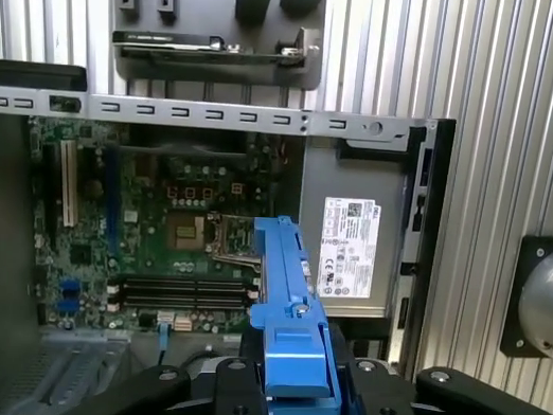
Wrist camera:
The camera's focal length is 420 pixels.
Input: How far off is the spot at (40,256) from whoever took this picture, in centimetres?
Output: Maybe 43.2 cm.
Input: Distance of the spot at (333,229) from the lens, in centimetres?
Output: Depth: 31.3 cm.
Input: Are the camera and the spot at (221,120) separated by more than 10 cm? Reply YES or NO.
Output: YES
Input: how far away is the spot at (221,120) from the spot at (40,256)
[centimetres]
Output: It comes to 28.8 cm.
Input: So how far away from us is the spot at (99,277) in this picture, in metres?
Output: I'd say 0.443 m.
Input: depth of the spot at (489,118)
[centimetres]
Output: Around 47.3 cm.
